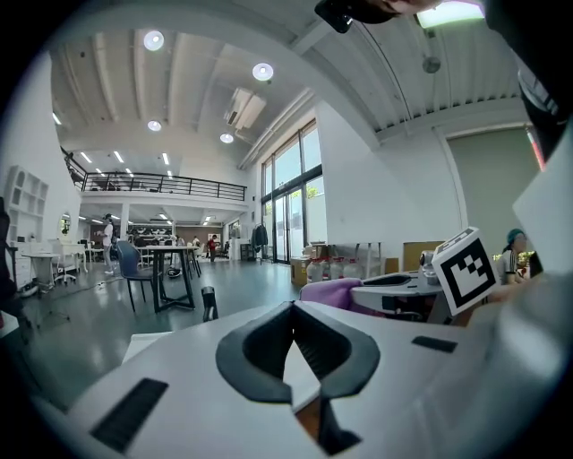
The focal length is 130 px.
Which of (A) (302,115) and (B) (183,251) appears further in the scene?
(A) (302,115)

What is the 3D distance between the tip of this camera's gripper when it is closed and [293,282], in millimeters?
2578

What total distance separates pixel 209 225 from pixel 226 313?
21.497ft

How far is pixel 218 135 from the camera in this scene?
4984 millimetres

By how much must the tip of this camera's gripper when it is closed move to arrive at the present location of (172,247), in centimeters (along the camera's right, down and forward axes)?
(-127.9, 10.0, 109.8)

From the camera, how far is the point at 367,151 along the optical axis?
202.1 centimetres

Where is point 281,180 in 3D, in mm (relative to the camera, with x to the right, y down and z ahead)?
(-264, -1891, 4624)

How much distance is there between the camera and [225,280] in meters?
2.657

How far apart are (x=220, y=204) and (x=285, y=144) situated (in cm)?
360.7

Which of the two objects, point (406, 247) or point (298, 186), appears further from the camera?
point (298, 186)

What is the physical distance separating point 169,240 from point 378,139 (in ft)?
22.437

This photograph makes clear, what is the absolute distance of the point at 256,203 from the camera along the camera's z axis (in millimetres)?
5505

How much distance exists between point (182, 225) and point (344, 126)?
27.627 ft

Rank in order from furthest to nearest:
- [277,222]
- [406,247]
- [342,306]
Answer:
[277,222], [406,247], [342,306]

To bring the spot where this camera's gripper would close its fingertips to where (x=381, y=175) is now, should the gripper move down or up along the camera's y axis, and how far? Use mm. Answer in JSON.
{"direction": "up", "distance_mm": 1022}

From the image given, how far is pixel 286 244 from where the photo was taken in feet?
14.185

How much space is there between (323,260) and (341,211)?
3.397 feet

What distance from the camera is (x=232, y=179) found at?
596.7 centimetres

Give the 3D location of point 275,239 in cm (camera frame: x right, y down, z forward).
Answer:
(-49.4, 21.9, 485.9)

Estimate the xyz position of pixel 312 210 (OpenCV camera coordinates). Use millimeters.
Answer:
(620, -636, 3593)

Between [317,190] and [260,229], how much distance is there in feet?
7.956

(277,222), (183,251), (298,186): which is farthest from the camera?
(277,222)

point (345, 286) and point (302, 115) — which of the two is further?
point (302, 115)

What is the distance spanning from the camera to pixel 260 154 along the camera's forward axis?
16.904ft

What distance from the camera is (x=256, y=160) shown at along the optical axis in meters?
5.445

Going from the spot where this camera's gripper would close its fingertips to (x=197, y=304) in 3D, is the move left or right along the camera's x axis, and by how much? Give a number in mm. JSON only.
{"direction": "left", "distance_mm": 1186}

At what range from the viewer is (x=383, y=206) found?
1910mm
